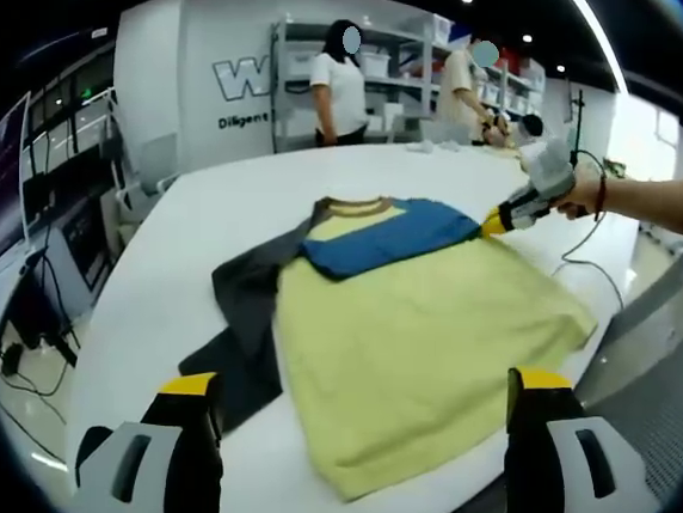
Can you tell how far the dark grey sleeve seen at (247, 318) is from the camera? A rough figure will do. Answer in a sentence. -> The dark grey sleeve seen at (247, 318) is at a depth of 24 cm.
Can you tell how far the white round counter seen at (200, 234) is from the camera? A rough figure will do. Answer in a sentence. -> The image puts the white round counter seen at (200, 234) at a depth of 41 cm.
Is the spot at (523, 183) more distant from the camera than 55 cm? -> Yes
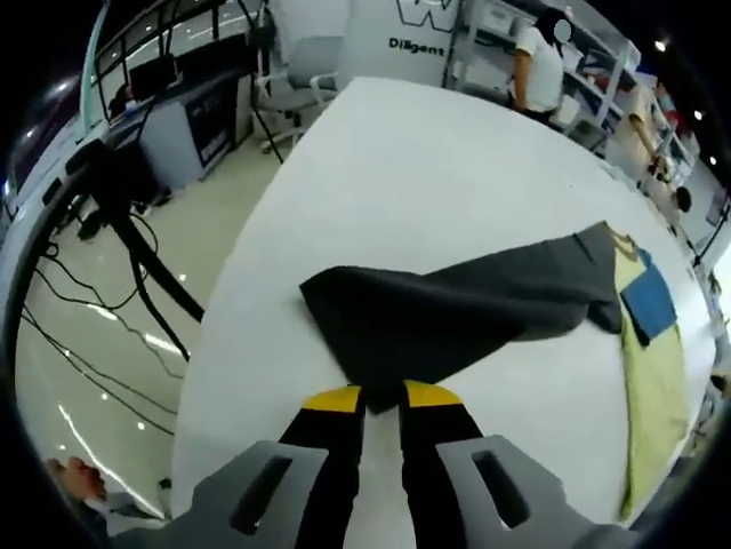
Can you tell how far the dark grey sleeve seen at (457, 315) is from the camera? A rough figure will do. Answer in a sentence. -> The dark grey sleeve seen at (457, 315) is at a depth of 14 cm.
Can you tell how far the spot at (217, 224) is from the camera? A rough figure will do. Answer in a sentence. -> The image puts the spot at (217, 224) at a depth of 121 cm.
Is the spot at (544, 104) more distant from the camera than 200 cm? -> No
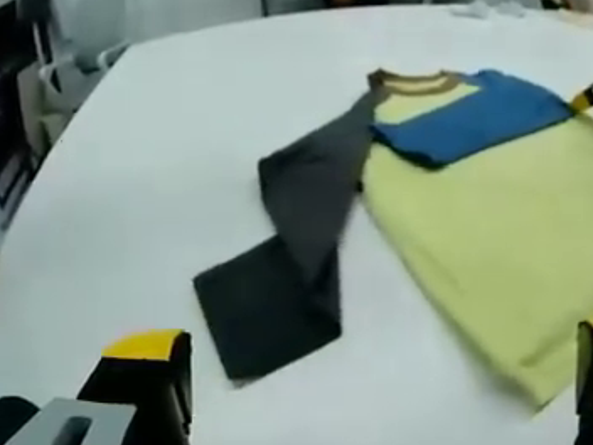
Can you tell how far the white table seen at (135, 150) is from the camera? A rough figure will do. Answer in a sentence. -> The white table seen at (135, 150) is at a depth of 40 cm.
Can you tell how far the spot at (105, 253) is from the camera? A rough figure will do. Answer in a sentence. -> The image puts the spot at (105, 253) at a depth of 27 cm.
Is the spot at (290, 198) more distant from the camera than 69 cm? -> No
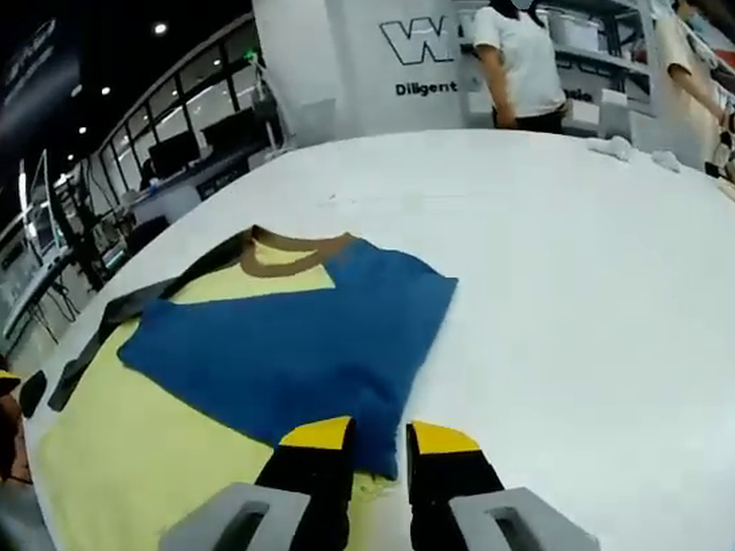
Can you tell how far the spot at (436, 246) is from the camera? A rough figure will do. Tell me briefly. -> The spot at (436, 246) is at a depth of 25 cm.
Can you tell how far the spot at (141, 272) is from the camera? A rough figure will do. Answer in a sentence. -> The image puts the spot at (141, 272) at a depth of 39 cm.
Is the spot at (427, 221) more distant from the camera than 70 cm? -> No
